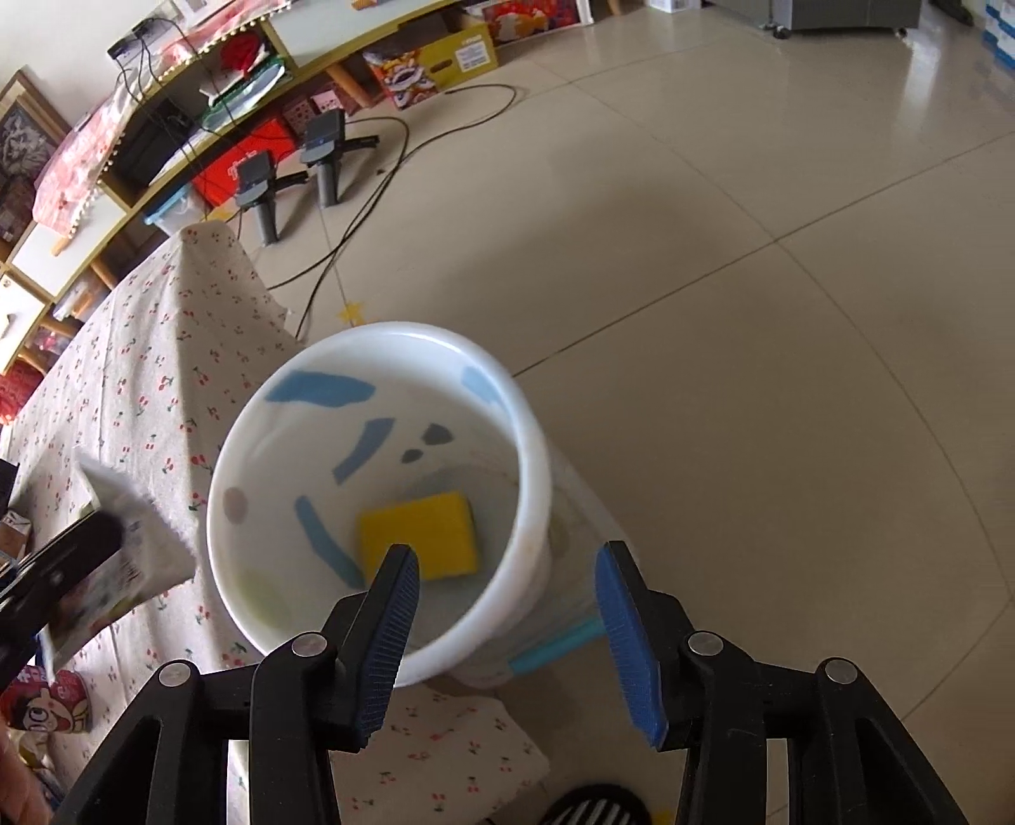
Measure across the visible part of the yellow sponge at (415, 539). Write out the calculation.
Real size ≈ 6.2 cm
Opposite edges: (409, 501), (422, 579)
Apparent size = sqrt((422 - 409)^2 + (579 - 501)^2) = 79 px
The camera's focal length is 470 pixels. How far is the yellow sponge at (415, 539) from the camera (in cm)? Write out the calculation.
Depth = focal length * real size / apparent size = 470 * 6.2 / 79 = 36.9 cm
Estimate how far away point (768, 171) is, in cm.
62.3
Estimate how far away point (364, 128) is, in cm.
92.1
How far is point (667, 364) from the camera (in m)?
0.54
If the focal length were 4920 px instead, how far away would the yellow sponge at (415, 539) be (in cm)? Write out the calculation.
Depth = focal length * real size / apparent size = 4920 * 6.2 / 79 = 386.1 cm
